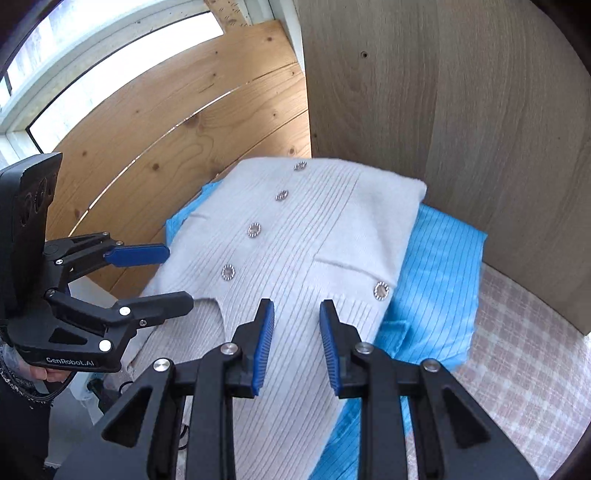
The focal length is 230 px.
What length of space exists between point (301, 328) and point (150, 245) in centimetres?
15.2

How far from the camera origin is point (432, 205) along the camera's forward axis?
0.235m

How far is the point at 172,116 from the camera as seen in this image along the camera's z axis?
0.221 metres

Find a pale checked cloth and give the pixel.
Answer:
[524, 332]

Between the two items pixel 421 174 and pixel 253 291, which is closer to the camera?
pixel 253 291

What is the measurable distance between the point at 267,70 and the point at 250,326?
0.363 metres

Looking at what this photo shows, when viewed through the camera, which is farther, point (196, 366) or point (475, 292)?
point (475, 292)

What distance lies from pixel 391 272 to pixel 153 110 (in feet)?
0.989

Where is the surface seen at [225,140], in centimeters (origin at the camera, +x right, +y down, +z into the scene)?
(-9.7, -14.8, 28.6)

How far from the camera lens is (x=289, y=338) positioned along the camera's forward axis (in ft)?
0.369

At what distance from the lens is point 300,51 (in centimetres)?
28.4

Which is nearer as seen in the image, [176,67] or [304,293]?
[304,293]

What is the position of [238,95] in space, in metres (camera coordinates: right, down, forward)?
(-0.081, -0.216, 0.268)

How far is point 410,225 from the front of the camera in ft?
0.456

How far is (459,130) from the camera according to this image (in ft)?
0.511

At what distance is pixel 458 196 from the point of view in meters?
0.201

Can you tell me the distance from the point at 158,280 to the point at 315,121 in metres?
0.280

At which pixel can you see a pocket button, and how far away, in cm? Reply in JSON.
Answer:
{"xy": [382, 290], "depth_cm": 12.4}

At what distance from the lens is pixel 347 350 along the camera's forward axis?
0.252 ft
